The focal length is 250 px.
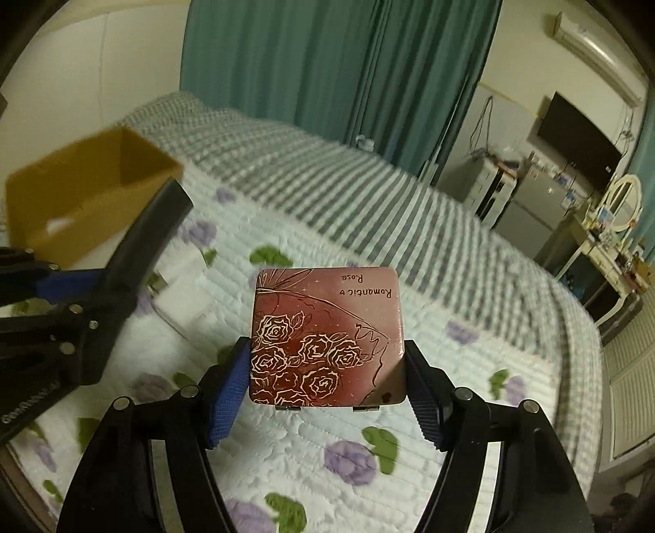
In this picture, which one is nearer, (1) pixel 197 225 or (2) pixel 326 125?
(1) pixel 197 225

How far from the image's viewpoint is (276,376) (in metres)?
0.101

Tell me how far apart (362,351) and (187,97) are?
1.031m

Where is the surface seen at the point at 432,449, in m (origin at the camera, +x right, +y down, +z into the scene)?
(0.098, 0.161, 0.181)

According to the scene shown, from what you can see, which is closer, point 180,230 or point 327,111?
point 180,230

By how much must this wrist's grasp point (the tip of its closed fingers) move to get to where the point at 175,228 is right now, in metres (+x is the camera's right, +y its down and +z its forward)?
(-0.095, -0.066, 0.006)

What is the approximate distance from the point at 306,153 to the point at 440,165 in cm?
178.0

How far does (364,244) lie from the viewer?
0.319 metres

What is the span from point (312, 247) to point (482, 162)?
1.550 metres

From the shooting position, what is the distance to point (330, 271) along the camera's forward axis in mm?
122

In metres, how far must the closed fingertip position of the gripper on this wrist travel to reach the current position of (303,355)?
0.027

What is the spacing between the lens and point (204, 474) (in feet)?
0.134

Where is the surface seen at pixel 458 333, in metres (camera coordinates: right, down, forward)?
(0.157, 0.069, 0.269)

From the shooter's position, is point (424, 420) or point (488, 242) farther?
point (488, 242)

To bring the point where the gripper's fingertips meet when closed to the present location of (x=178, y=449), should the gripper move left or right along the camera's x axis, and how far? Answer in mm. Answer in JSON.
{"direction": "left", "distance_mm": 40}

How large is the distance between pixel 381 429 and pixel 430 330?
126 millimetres

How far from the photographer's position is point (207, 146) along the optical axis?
1.273 feet

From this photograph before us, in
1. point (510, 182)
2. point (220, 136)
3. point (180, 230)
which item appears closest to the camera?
point (180, 230)

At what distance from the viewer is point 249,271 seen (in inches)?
11.00

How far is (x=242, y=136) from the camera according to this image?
438 mm

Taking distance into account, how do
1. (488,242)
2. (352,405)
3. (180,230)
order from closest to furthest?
(352,405), (180,230), (488,242)

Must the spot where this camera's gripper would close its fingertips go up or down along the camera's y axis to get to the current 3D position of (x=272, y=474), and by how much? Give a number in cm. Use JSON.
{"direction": "down", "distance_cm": 11.3}

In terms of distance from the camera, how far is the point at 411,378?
3.63 inches

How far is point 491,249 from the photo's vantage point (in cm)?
36.8

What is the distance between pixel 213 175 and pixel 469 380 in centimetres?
45.2

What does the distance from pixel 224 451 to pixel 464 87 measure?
225.1 cm

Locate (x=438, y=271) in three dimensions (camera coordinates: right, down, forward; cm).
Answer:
(14.8, -0.6, 31.4)
